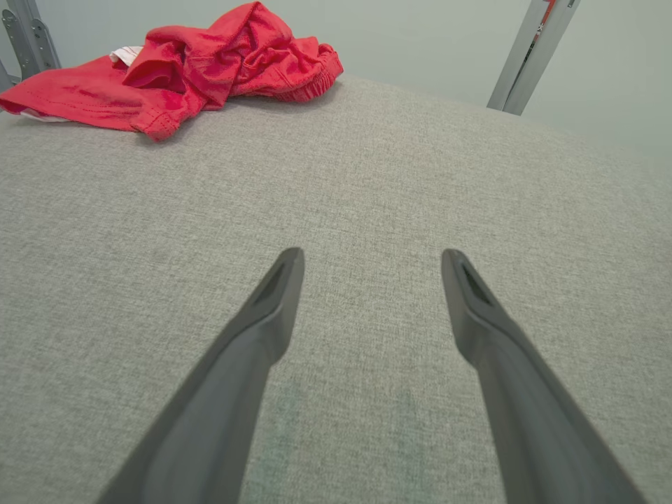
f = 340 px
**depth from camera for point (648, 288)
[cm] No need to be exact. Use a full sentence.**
Relative to the camera, point (648, 288) sits at a depth of 20 centimetres.

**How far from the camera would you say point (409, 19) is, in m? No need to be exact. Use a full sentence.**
The distance from the camera to point (409, 19) is 0.59 metres.

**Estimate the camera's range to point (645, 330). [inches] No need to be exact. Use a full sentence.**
Along the camera's viewing axis, point (645, 330) is 7 inches out.

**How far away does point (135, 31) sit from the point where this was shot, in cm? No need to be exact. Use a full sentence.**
The estimated depth of point (135, 31) from the camera is 70 centimetres.

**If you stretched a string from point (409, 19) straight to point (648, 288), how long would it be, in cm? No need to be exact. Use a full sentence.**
Point (648, 288) lies at a distance from point (409, 19) of about 60 centimetres.

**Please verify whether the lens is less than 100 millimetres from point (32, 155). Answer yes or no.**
no

